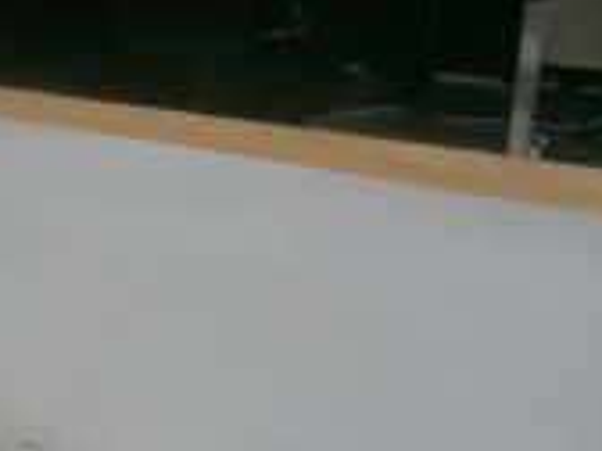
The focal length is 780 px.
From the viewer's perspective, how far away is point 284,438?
29.9cm

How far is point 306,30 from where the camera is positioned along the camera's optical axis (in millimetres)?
2044

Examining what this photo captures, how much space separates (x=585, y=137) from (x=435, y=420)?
1782 millimetres

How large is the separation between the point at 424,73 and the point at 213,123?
1241mm

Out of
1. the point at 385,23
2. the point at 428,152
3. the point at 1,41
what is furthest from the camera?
the point at 385,23

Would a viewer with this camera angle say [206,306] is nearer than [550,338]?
No

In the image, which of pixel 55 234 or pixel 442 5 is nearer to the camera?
pixel 55 234

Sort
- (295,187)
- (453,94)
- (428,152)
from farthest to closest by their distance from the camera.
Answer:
(453,94) > (428,152) > (295,187)

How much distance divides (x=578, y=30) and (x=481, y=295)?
1.473 meters

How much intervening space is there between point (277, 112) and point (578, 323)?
169.7cm

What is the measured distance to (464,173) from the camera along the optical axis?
0.530 metres

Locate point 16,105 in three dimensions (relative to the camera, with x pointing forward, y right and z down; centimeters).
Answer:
(67.3, -25.5, -10.9)

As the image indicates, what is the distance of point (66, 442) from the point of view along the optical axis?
0.665ft

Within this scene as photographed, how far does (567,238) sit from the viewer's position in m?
0.423

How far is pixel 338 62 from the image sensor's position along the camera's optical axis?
2.256 meters

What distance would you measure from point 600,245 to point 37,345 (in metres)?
0.281

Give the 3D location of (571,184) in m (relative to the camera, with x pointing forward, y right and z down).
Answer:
(0.512, 0.163, -0.025)

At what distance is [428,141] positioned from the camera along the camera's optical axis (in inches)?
78.57

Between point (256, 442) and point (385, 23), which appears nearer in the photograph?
point (256, 442)

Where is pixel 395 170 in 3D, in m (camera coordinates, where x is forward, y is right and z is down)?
(0.537, 0.060, -0.037)

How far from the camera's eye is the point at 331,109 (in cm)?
218.6

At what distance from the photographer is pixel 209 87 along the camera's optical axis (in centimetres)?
167.6

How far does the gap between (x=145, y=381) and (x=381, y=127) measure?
1792mm
